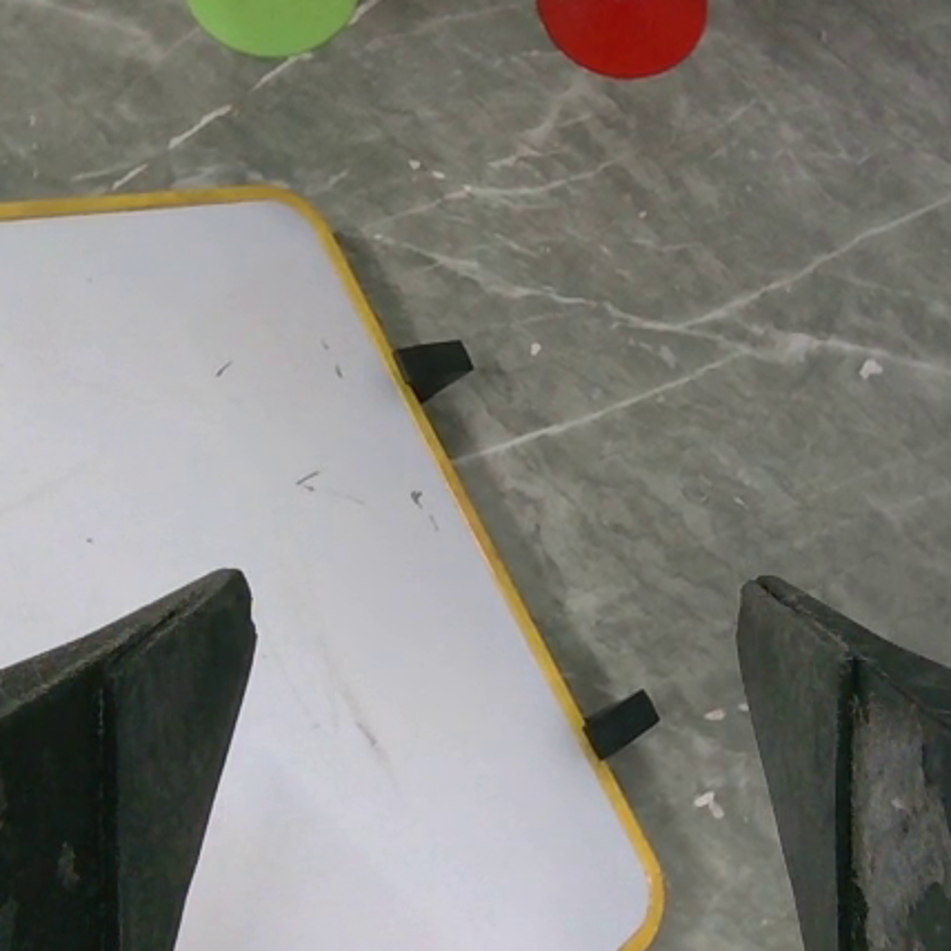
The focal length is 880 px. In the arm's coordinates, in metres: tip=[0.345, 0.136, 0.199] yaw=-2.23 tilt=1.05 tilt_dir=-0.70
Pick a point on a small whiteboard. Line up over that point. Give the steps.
Small whiteboard: at (74, 407)
Going straight down, the gripper lands at: (486, 607)
Gap right in the image ~ -0.121 m
Gap up in the image ~ 0.055 m
Image right, in the arm's axes = (cos(yaw), sin(yaw)) = (cos(-2.23), sin(-2.23)) = (-0.612, -0.790)
Image up, in the arm's axes = (-sin(yaw), cos(yaw)) = (0.790, -0.612)
Move = gap right * image right + gap up * image up = -0.121 * (-0.612, -0.790) + 0.055 * (0.790, -0.612) = (0.118, 0.062) m
Target = tip + move = (0.345, 0.136) + (0.118, 0.062) = (0.463, 0.198) m
Length of the move = sqrt(0.118**2 + 0.062**2) = 0.133 m
Lined up before moving (within 0.02 m)? 0.133 >= 0.02, so no
